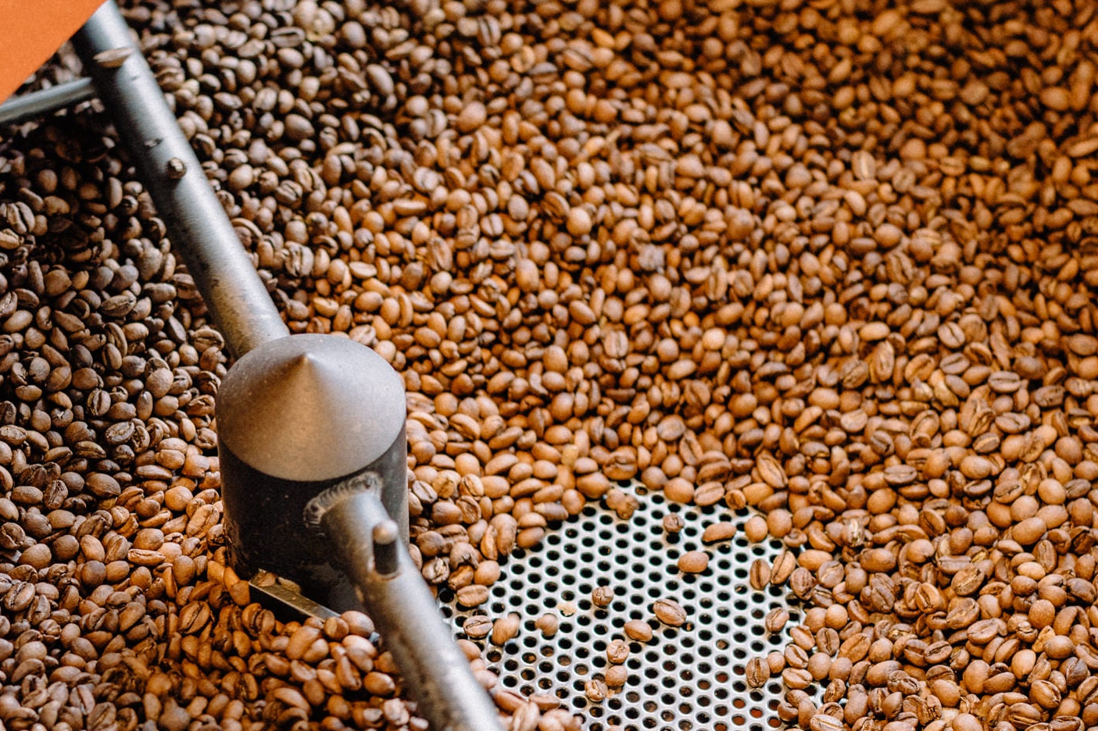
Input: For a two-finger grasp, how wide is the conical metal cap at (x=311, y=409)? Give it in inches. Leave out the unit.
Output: 2.5
